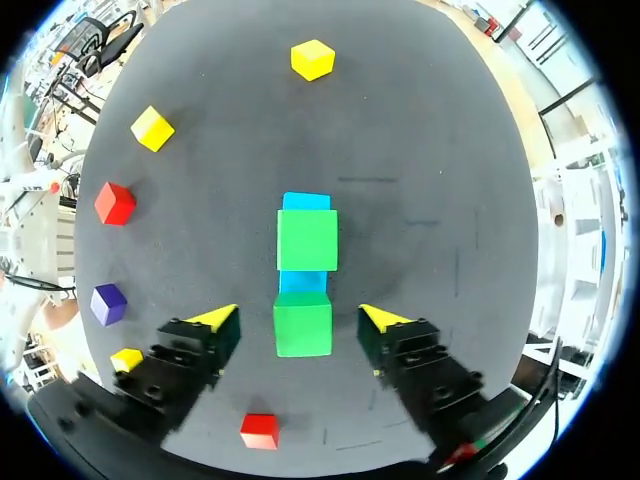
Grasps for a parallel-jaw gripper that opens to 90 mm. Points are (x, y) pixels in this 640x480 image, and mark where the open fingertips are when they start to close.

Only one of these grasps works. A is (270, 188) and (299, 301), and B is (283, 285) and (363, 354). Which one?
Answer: A

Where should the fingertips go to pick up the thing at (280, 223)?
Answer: [[266, 241], [345, 241]]

